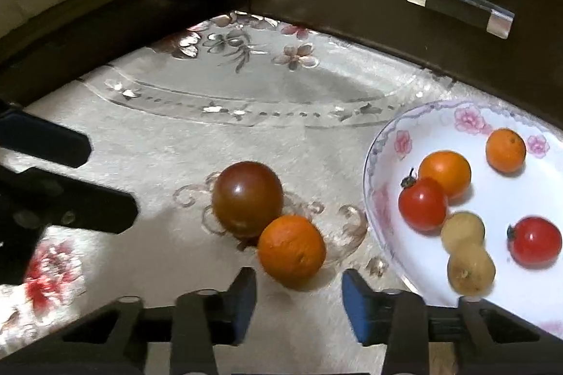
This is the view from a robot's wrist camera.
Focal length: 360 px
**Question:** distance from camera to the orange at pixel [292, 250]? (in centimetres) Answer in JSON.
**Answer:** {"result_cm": 16.8}

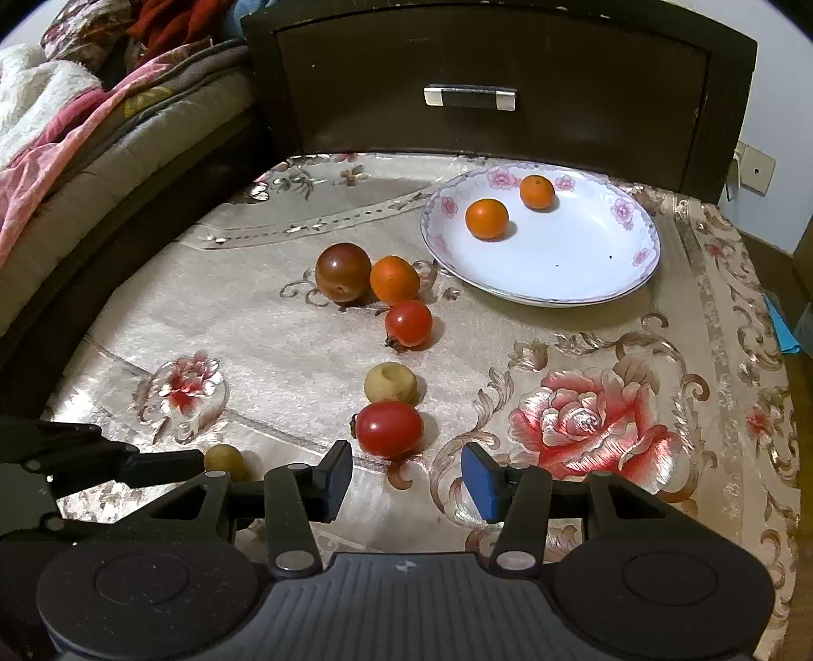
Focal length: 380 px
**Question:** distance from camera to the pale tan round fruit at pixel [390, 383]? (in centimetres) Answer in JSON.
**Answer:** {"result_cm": 20.1}

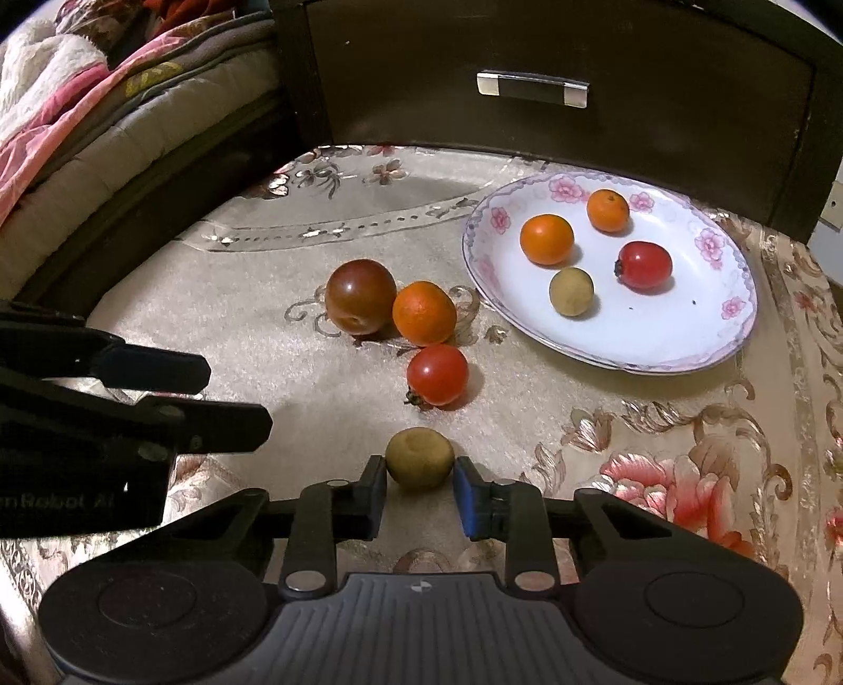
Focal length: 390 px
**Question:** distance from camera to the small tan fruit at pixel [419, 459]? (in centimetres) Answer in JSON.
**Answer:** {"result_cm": 13.9}

